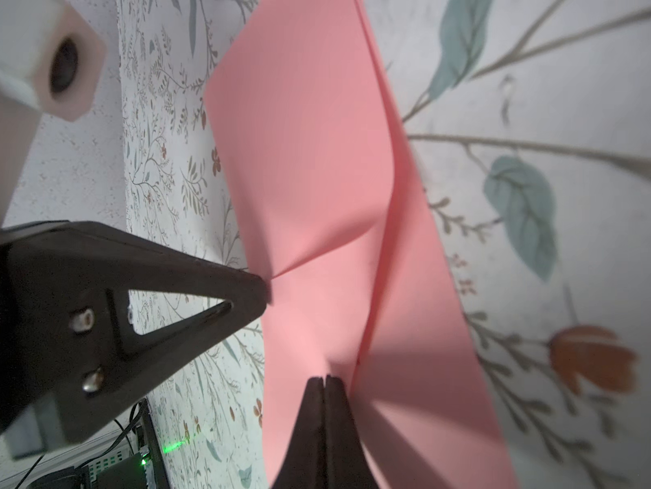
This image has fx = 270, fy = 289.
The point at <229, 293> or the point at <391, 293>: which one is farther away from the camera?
The point at <229, 293> is farther.
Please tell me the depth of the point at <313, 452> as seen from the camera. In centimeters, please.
6.4 centimeters.
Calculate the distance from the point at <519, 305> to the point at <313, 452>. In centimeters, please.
About 5.4 centimeters, straight-line.
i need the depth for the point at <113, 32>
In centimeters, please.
Estimated at 43.9 centimeters.
